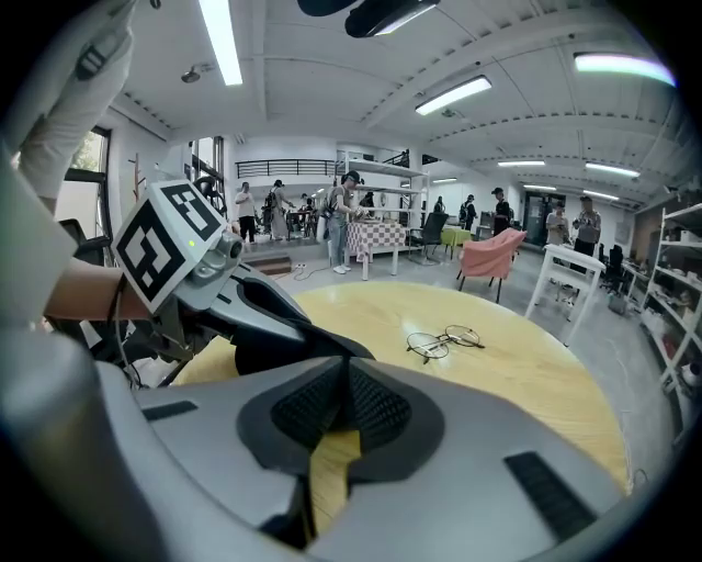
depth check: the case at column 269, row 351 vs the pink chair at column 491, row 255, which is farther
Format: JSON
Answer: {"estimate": "pink chair"}
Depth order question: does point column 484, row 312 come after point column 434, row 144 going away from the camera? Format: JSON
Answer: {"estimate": false}
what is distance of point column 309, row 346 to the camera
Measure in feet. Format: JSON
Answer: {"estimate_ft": 0.5}
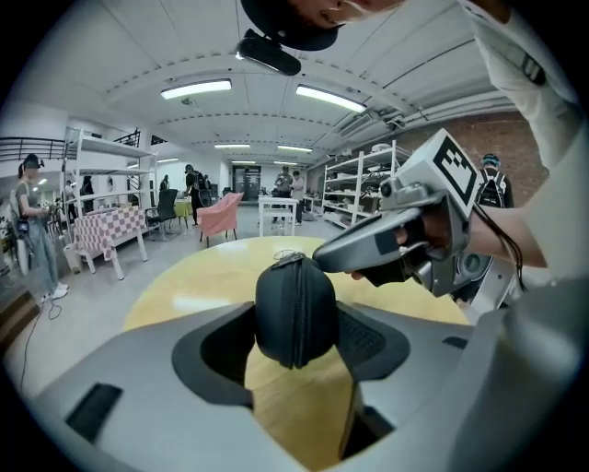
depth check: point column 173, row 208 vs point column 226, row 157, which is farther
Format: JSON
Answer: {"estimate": "point column 226, row 157"}
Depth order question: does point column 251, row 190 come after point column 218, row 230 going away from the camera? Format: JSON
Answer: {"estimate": true}
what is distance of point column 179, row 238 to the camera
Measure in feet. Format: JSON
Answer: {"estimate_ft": 7.8}
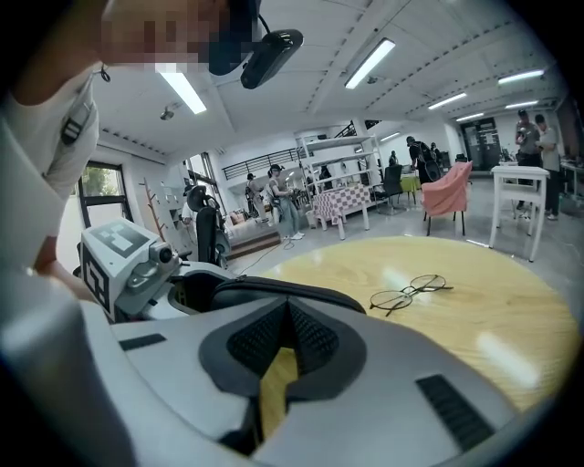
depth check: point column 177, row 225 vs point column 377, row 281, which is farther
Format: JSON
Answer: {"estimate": "point column 177, row 225"}
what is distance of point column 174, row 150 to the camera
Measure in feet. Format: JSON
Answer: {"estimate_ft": 8.2}
